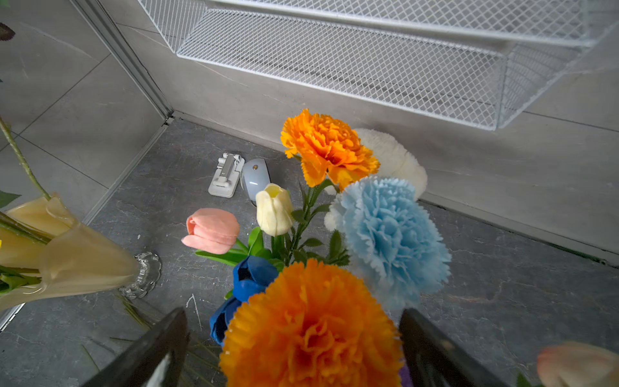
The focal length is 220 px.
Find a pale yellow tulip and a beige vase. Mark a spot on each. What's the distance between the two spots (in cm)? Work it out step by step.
Pale yellow tulip: at (274, 203), depth ~ 16.7 cm
Beige vase: at (82, 263), depth ~ 31.1 cm
Offset in the image plane ~ 30.5 cm
Depth offset = 31.1 - 16.7 = 14.4 cm
Total distance = sqrt(offset in the image plane**2 + depth offset**2) = sqrt(30.5**2 + 14.4**2) = 33.7 cm
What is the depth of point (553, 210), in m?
0.407
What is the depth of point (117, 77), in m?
0.568
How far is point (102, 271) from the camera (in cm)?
35.0
